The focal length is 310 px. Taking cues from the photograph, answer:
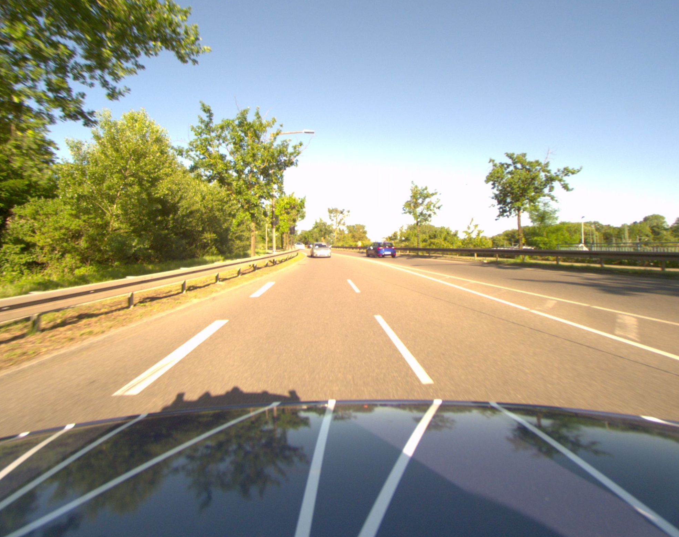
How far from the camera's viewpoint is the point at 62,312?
4971mm

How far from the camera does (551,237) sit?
2017 centimetres

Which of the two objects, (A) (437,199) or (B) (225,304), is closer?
(B) (225,304)

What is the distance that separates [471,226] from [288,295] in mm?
23707

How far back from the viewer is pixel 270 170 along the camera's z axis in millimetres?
15670

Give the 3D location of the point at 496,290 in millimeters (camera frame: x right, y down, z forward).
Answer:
(4798, 632, 9727)

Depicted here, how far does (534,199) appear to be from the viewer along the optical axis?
16.7 metres

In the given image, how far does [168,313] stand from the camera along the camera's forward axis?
7.00m

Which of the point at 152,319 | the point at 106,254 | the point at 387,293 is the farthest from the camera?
the point at 106,254

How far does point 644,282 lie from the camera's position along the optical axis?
33.2 feet

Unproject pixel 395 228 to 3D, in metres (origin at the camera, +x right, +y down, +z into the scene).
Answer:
(8.51, -6.11, 47.78)

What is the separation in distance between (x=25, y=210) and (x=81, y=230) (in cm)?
209

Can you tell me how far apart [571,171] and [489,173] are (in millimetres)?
4215

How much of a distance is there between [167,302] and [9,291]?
5.13 m

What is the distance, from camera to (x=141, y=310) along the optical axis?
7.36 metres

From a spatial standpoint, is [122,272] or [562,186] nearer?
[122,272]

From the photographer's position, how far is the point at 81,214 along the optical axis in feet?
47.8

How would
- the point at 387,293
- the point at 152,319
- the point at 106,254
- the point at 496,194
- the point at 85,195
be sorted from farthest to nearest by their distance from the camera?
1. the point at 496,194
2. the point at 106,254
3. the point at 85,195
4. the point at 387,293
5. the point at 152,319

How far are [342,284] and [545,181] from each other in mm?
12070

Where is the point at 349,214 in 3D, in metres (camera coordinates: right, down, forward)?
(2.19, -11.41, 65.08)

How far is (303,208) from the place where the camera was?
27.1 meters

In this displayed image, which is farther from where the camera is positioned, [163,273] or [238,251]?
[238,251]

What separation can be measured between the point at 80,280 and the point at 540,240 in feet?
79.5
